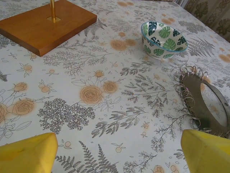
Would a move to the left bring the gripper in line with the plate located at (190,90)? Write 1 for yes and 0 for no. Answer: 0
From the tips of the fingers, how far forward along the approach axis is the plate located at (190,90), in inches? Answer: 8.2
